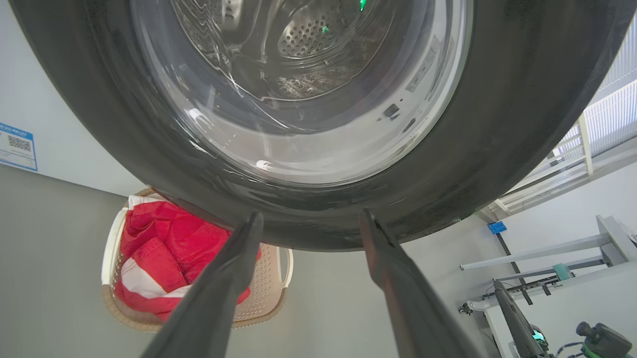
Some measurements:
depth of the basket near (112, 239): 30.6 centimetres
camera depth of pixel (186, 235): 41.0 centimetres
greater camera distance (pixel (85, 25), pixel (117, 249)): Pixel (117, 249)
real distance pixel (117, 249) to the basket near (112, 239): 3.1 centimetres
pixel (120, 253) range from camera: 34.8 centimetres
depth to pixel (162, 274): 36.3 centimetres
estimated 3D distance, pixel (186, 235) to pixel (162, 274): 6.8 centimetres
measured depth of pixel (71, 23): 18.4 centimetres
